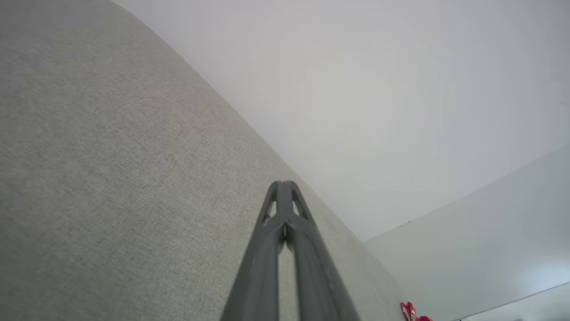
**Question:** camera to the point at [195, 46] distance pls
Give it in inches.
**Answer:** About 20.3 in from the camera.

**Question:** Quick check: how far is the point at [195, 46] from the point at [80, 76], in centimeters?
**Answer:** ~35.8 cm

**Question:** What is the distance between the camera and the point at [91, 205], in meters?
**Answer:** Somewhere near 0.150 m.

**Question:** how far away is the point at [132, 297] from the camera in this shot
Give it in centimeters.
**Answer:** 14.2 cm or so.

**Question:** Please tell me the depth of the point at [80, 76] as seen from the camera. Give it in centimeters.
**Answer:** Approximately 20.7 cm.

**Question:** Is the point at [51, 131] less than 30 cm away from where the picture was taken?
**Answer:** Yes.

